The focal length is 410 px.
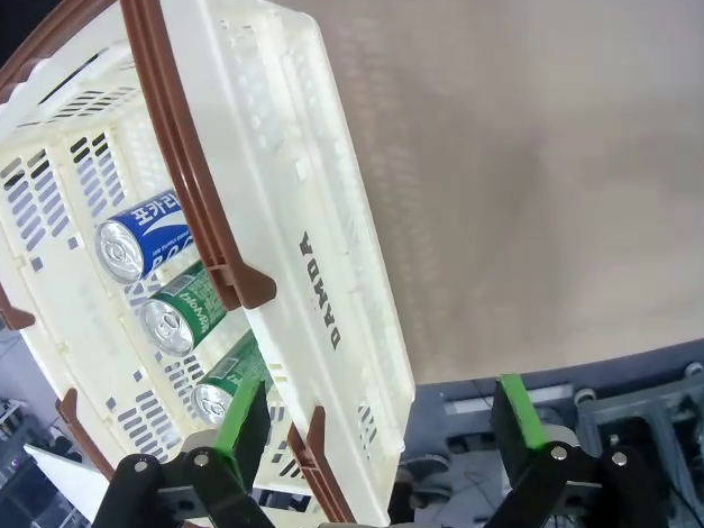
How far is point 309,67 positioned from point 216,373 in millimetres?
240

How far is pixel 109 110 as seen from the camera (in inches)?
12.55

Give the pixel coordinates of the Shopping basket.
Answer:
[329, 219]

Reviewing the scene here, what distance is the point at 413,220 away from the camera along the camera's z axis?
0.336m

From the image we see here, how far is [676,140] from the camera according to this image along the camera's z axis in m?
0.245

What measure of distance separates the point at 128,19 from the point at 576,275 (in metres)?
0.357

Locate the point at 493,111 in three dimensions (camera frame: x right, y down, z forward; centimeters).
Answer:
(10.7, -11.6, 28.3)

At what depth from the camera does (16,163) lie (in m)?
0.251

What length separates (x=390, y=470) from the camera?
0.971 ft

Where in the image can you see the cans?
[144,243]

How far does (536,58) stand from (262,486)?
42.9 centimetres

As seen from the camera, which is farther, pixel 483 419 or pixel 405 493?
pixel 405 493

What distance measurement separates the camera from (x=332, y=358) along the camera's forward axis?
222 millimetres

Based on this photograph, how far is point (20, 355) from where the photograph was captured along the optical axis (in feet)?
7.350

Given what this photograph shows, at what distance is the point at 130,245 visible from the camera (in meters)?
0.254

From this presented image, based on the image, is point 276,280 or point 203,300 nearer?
point 276,280

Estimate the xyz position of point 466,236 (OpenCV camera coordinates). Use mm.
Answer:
(95, -23, 330)

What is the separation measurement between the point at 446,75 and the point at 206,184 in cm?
21.8

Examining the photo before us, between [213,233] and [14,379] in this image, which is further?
[14,379]
